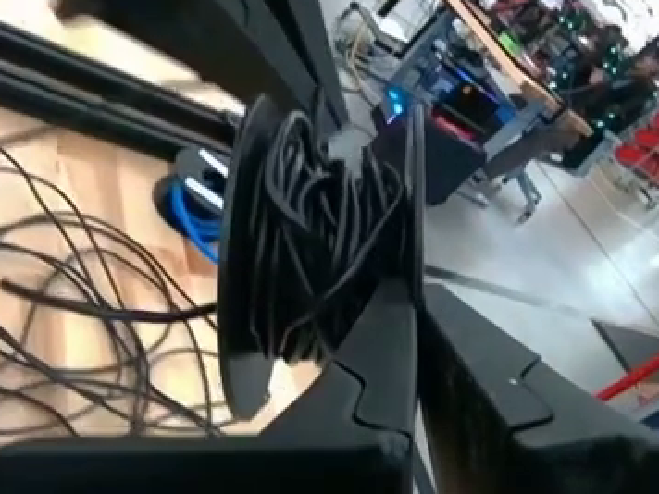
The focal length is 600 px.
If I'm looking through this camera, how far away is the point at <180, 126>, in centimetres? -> Somewhere near 50.6 cm.
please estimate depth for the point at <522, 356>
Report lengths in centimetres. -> 7.4 cm, roughly.
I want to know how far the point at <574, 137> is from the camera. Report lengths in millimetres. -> Roughly 3178 mm from the viewpoint.
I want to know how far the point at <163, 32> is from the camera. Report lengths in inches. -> Its depth is about 6.2 in.
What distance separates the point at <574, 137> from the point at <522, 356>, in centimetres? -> My estimate is 342.7 cm.
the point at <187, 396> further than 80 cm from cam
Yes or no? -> No.
